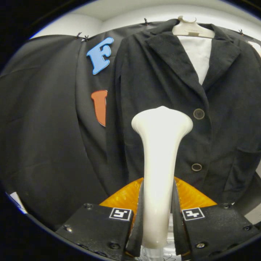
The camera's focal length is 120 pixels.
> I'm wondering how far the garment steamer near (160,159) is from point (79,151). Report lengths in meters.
Roughly 0.86 m.
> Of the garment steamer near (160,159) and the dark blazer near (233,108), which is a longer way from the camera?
The dark blazer.
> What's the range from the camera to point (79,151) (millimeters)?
Roughly 843 mm.
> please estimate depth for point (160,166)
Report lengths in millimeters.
Roughly 116 mm.
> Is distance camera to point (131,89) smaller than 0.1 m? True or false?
False.
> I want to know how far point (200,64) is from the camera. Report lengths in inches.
Roughly 7 in.
